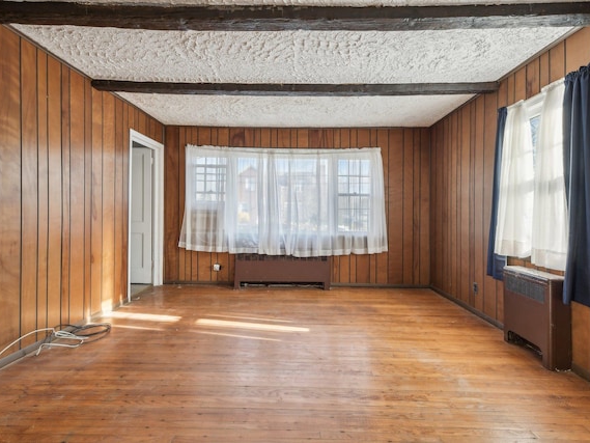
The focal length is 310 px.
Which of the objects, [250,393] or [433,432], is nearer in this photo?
[433,432]

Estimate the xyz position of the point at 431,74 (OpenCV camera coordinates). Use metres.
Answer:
(1.29, -1.39, 2.87)

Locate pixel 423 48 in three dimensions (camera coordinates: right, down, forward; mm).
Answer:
(1017, -1369, 2405)

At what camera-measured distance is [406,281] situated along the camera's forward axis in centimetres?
473

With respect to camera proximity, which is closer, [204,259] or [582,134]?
[582,134]

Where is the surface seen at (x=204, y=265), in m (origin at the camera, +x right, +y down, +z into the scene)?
(-1.41, 0.68, 4.82)

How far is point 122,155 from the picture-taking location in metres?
3.73

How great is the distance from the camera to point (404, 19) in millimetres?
1950

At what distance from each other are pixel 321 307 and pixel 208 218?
7.15 ft

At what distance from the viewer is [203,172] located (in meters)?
4.66

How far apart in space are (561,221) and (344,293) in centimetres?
275

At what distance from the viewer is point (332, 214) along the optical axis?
4.59 metres

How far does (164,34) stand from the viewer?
2.27 m

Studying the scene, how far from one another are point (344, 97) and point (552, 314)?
8.86 ft

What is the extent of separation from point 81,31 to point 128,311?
2.75m

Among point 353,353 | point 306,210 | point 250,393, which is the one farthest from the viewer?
point 306,210

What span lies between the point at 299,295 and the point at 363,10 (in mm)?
3358

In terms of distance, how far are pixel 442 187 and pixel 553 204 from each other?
208 centimetres

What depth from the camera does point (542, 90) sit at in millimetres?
2387

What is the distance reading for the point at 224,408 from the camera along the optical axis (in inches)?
70.0

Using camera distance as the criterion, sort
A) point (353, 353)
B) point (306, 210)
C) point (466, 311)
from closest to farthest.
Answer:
point (353, 353) → point (466, 311) → point (306, 210)

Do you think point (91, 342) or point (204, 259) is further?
point (204, 259)

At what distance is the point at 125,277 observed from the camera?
12.8 ft
